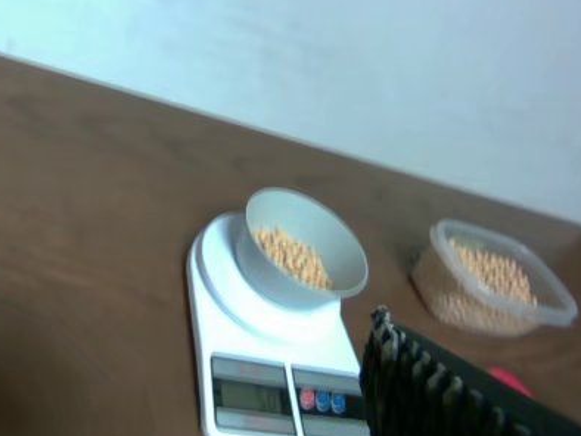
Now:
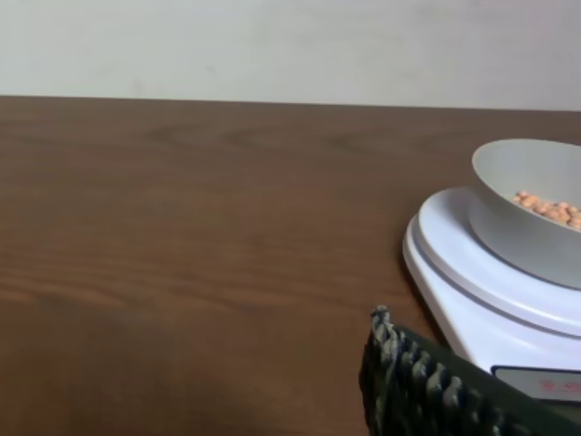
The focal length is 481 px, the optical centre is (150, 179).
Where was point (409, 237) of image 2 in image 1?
[193, 248]
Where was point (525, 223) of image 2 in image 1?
[261, 260]
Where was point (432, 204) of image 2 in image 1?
[217, 225]
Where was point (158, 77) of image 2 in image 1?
[32, 41]
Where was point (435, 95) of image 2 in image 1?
[261, 118]
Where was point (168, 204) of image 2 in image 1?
[13, 178]
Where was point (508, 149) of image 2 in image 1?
[277, 196]
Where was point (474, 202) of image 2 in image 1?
[240, 234]
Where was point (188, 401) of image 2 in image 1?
out of view
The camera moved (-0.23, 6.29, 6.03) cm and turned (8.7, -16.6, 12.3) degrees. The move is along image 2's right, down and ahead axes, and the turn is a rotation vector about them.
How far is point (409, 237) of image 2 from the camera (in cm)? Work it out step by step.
Match in image 1: (193, 248)
Lens distortion: small
Without the rotation = (193, 248) rotated by (-8.7, 16.6, -12.3) degrees = (369, 305)
Disparity in y = 305 - 237 = 68 px
Pixels from centre = 305 - 179 = 126 px
Depth = (focal length × move down - pixels from centre × move ahead) / disparity = (481 × 6.29 - 126 × 6.03) / 68 = (3025.49 - 759.78) / 68 = 2265.71 / 68 = 33.3 cm
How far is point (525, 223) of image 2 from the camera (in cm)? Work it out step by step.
Match in image 1: (261, 260)
Lens distortion: small
Without the rotation = (261, 260) rotated by (-8.7, 16.6, -12.3) degrees = (457, 306)
Disparity in y = 306 - 223 = 83 px
Pixels from centre = 306 - 179 = 127 px
Depth = (focal length × move down - pixels from centre × move ahead) / disparity = (481 × 6.29 - 127 × 6.03) / 83 = (3025.49 - 765.81) / 83 = 2259.68 / 83 = 27.2 cm
